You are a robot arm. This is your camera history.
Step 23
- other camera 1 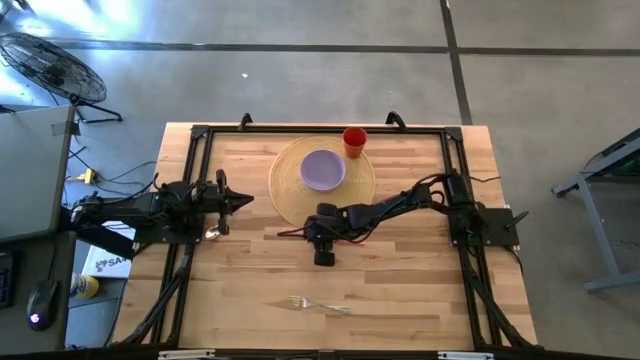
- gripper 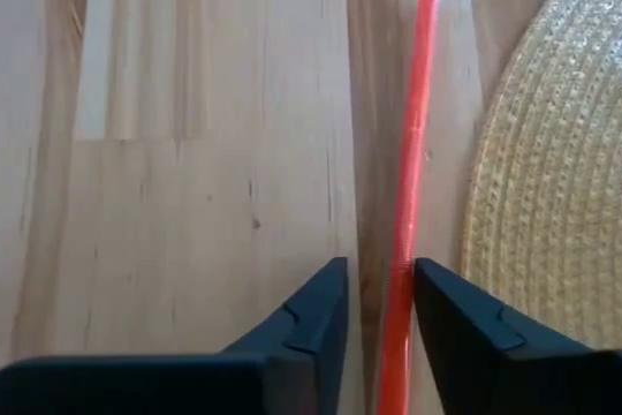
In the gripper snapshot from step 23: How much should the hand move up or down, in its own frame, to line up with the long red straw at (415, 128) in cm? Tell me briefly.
Go 3.8 cm up.
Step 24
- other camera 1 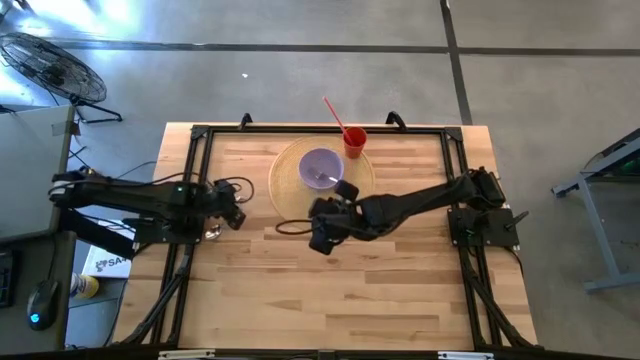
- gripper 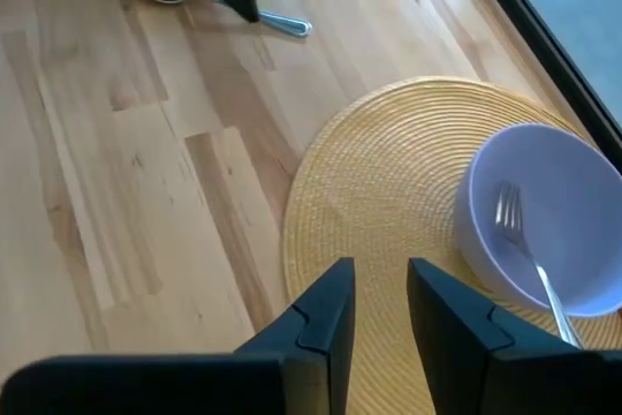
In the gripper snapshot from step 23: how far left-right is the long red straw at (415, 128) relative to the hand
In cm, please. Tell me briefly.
For the long red straw at (415, 128): 1.0 cm right.
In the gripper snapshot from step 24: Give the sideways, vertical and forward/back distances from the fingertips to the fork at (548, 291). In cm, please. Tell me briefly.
The fingertips need to go 12.3 cm right, 8.4 cm down and 11.9 cm forward.
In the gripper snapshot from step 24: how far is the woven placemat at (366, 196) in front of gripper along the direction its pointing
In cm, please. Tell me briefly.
21.0 cm.
